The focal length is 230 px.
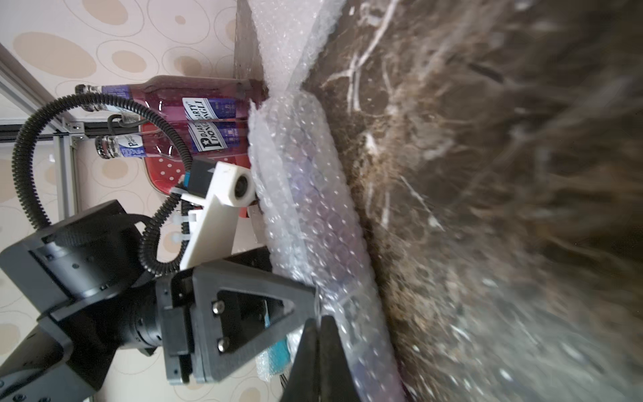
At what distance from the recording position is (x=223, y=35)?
493 millimetres

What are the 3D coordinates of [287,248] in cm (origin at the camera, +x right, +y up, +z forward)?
(-2.1, -2.9, 14.5)

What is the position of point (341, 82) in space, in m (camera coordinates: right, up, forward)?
(0.015, 0.078, 0.161)

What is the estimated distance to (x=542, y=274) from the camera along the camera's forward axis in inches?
3.03

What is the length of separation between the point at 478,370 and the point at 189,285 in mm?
172

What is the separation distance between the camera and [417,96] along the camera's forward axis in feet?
0.356

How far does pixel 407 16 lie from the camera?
0.107 m

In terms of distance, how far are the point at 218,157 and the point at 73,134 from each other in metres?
0.541

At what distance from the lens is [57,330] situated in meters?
0.164

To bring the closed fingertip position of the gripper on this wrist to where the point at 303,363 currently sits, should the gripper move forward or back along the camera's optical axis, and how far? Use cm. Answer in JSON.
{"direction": "back", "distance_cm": 2.7}

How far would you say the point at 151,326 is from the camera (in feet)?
0.580

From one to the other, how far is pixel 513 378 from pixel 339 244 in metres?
0.096

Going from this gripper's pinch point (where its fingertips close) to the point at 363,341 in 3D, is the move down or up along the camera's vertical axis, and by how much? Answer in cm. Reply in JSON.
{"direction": "down", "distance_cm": 3.1}

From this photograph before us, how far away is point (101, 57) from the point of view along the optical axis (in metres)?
0.468

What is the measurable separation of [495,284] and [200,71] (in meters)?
0.688

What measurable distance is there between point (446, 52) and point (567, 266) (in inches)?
3.31

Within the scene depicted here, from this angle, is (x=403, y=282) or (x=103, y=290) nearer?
(x=403, y=282)

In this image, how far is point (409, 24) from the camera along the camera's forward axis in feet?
0.349

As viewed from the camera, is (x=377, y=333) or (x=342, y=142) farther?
(x=342, y=142)

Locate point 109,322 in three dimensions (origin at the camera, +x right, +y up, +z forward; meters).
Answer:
(-0.178, -0.097, 0.191)

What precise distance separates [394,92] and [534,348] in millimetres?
118

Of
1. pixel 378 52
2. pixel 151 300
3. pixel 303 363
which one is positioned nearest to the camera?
pixel 303 363

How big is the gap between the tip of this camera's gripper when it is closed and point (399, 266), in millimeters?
66

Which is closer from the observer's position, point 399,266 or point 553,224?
point 553,224

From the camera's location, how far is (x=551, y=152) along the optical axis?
2.76 inches

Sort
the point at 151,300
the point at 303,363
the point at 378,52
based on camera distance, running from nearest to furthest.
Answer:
the point at 303,363 < the point at 378,52 < the point at 151,300

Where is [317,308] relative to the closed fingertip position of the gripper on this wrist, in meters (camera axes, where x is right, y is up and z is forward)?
(-0.002, -0.011, 0.042)
